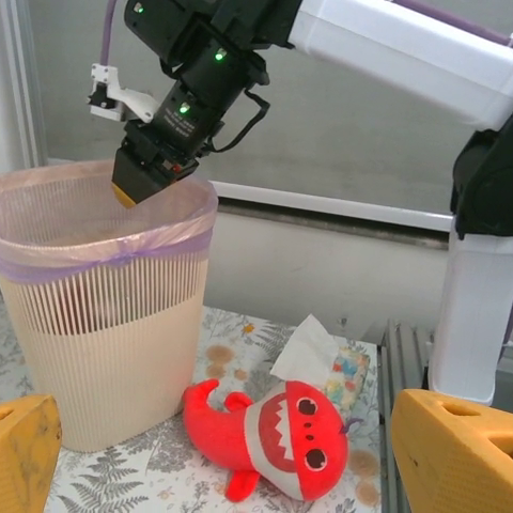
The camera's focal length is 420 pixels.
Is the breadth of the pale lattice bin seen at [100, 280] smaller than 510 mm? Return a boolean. true
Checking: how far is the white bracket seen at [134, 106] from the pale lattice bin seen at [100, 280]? 176 mm
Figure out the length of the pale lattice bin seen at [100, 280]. 366 mm
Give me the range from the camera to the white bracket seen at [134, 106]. 418 mm
